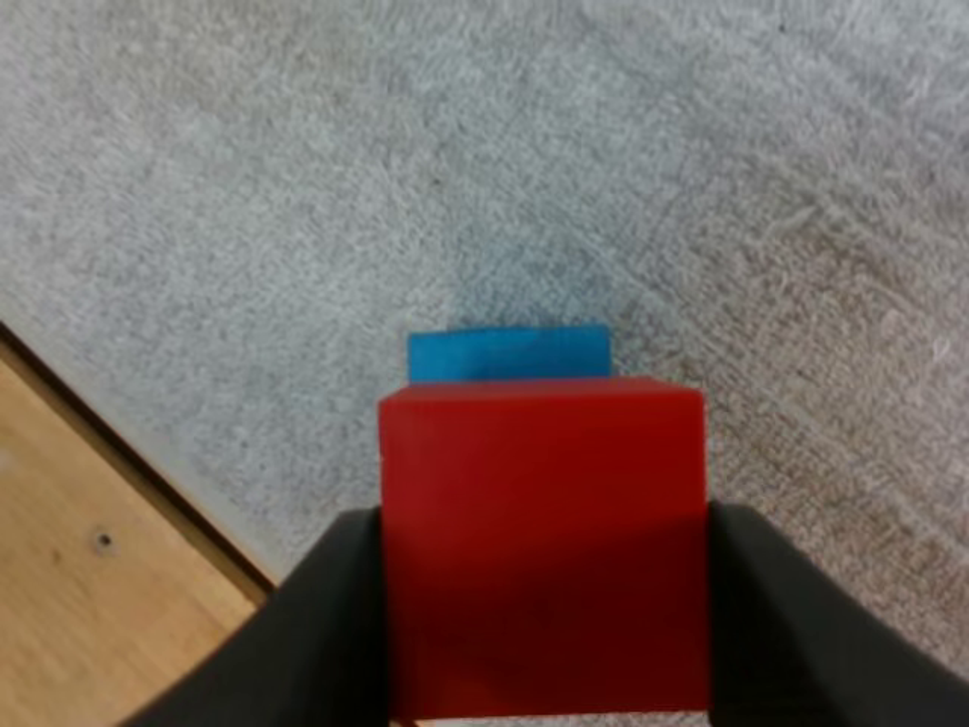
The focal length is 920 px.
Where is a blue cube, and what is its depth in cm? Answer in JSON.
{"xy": [507, 355], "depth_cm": 18.2}
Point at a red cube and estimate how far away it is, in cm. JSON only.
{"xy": [542, 530], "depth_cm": 11.5}
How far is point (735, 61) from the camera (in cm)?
20.5
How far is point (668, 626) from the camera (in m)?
0.116
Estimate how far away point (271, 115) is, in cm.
22.7
